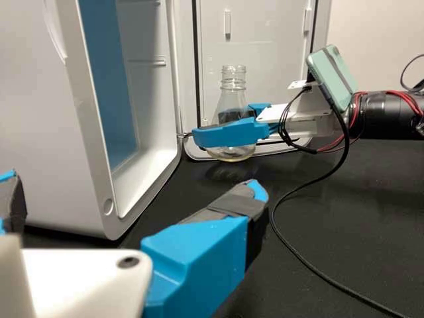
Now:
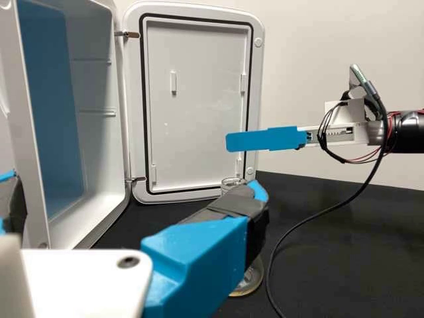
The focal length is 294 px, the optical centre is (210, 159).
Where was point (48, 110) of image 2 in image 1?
[98, 60]
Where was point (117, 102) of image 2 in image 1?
[167, 49]
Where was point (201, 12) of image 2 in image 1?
out of view
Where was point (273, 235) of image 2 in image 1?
[340, 194]
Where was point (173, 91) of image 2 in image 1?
[227, 34]
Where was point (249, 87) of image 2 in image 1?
[314, 26]
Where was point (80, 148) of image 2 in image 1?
[130, 102]
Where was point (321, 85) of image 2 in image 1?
[398, 19]
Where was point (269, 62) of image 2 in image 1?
out of view
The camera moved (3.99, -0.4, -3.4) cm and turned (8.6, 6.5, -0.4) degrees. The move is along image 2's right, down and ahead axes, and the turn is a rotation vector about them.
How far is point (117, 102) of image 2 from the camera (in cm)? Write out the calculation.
Match in image 1: (167, 49)
Lens distortion: small
With the camera's turn undone = (167, 49) rotated by (-8.6, -6.5, 0.4) degrees = (135, 95)
Shift in x = 135 − 117 = 18 px
Pixels from centre = 135 − 210 = -75 px
Depth = (focal length × move right − pixels from centre × move ahead) ÷ shift = (294 × 3.99 − (-75) × (-3.4)) ÷ 18 = (1173.06 − 255) ÷ 18 = 918.06 ÷ 18 = 51.0 cm
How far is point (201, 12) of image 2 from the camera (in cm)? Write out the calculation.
Match in image 1: out of view, so can't triangulate
Depth by eye ≈ 50.7 cm
